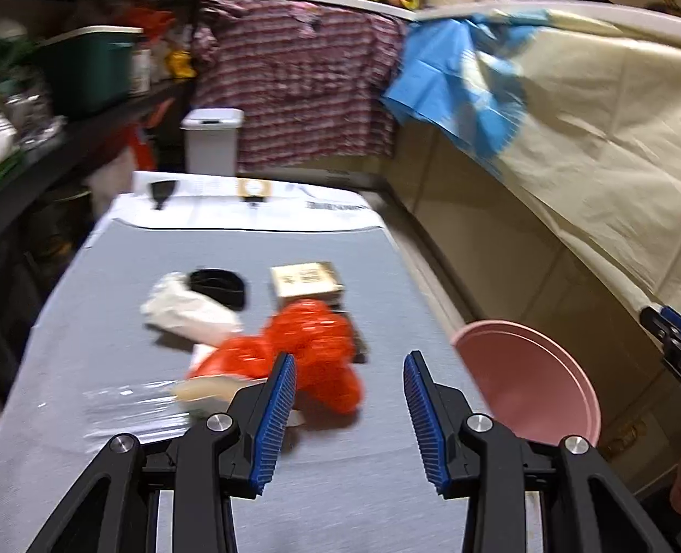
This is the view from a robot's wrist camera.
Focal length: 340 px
At which pixel can you see a red bag, and how far away, in cm? column 315, row 356, 22.6 centimeters
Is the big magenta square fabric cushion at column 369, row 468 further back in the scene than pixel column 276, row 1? I'd need a view that shows the big magenta square fabric cushion, and this one doesn't.
